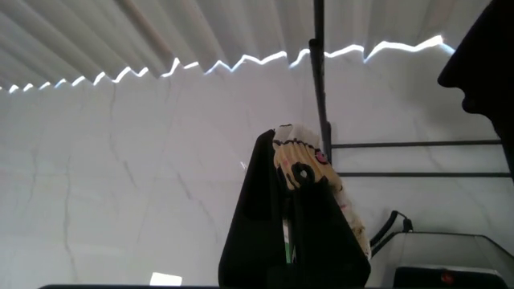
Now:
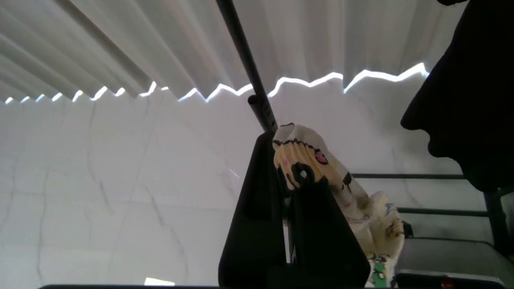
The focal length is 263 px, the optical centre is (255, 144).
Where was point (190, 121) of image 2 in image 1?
[214, 97]
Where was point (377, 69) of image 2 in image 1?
[396, 40]
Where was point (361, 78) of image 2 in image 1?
[380, 49]
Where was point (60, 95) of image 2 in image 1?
[82, 78]
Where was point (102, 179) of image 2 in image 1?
[127, 155]
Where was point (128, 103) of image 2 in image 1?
[150, 82]
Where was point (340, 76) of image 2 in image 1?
[361, 48]
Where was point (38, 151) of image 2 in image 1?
[60, 131]
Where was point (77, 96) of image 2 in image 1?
[99, 79]
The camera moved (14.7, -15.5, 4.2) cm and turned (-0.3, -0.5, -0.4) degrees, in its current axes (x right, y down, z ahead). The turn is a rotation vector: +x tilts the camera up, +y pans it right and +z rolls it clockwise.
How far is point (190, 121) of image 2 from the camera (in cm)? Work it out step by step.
Match in image 1: (214, 97)
Lens distortion: small
Without the rotation = (214, 97) rotated by (0.3, 0.5, 0.4) degrees = (217, 95)
Parallax in x = 217 − 190 = 27 px
Pixels from centre = 217 − 255 = -38 px
Depth = (focal length × move right − pixels from centre × move ahead) / parallax = (263 × 14.7 − (-38) × 4.2) / 27 = (3866.1 − (-159.6)) / 27 = 4025.7 / 27 = 149.1 cm
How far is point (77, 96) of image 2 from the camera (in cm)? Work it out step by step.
Match in image 1: (99, 79)
Lens distortion: small
Without the rotation = (99, 79) rotated by (0.3, 0.5, 0.4) degrees = (102, 77)
Parallax in x = 102 − 77 = 25 px
Pixels from centre = 102 − 255 = -153 px
Depth = (focal length × move right − pixels from centre × move ahead) / parallax = (263 × 14.7 − (-153) × 4.2) / 25 = (3866.1 − (-642.6)) / 25 = 4508.7 / 25 = 180.3 cm
